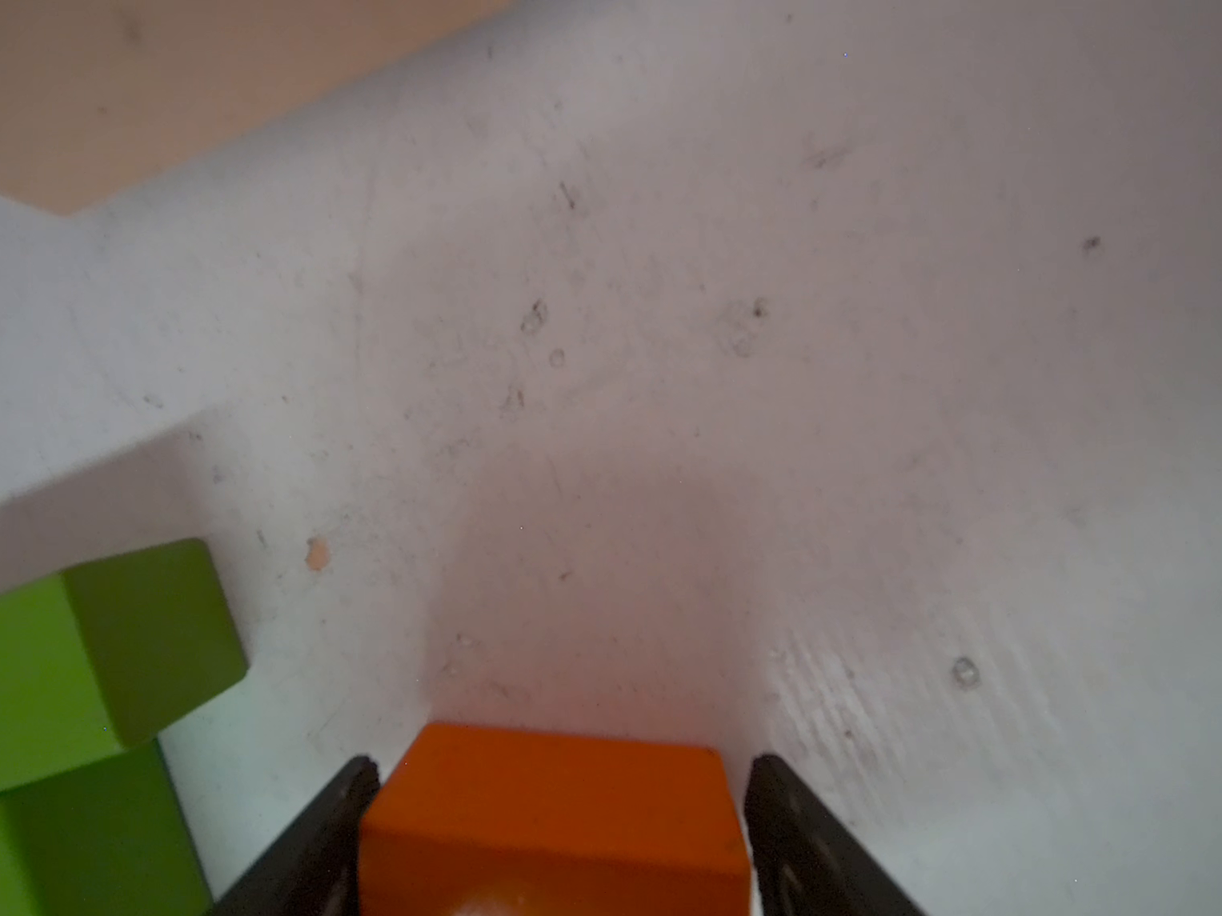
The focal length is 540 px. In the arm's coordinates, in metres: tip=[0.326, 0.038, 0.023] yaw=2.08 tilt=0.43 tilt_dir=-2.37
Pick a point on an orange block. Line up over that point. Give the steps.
Orange block: at (540, 845)
Where the gripper would land: (574, 785)
Error right in the image ≈ -0.003 m
Error up in the image ≈ 0.003 m
Image right, in the arm's axes = (cos(yaw), sin(yaw)) = (cos(2.08), sin(2.08)) = (-0.487, 0.873)
Image up, in the arm's axes = (-sin(yaw), cos(yaw)) = (-0.873, -0.487)
Move = error right × image right + error up × image up = -0.003 × (-0.487, 0.873) + 0.003 × (-0.873, -0.487) = (-0.001, -0.004) m
Goal = tip + move = (0.326, 0.038) + (-0.001, -0.004) = (0.325, 0.034) m
Length of the move = √((-0.001)² + (-0.004)²) = 0.004 m
Lined up to begin with (within 0.02 m)? 0.004 < 0.02, so yes
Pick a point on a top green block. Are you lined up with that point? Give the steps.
Top green block: at (44, 678)
Where the gripper would land: (574, 785)
Error right in the image ≈ -0.085 m
Error up in the image ≈ 0.020 m
Image right, in the arm's axes = (cos(yaw), sin(yaw)) = (cos(2.08), sin(2.08)) = (-0.487, 0.873)
Image up, in the arm's axes = (-sin(yaw), cos(yaw)) = (-0.873, -0.487)
Move = error right × image right + error up × image up = -0.085 × (-0.487, 0.873) + 0.020 × (-0.873, -0.487) = (0.024, -0.084) m
Goal = tip + move = (0.326, 0.038) + (0.024, -0.084) = (0.350, -0.046) m
Length of the move = √(0.024² + (-0.084)²) = 0.087 m
Lined up (within 0.02 m)? 0.087 ≥ 0.02, so no
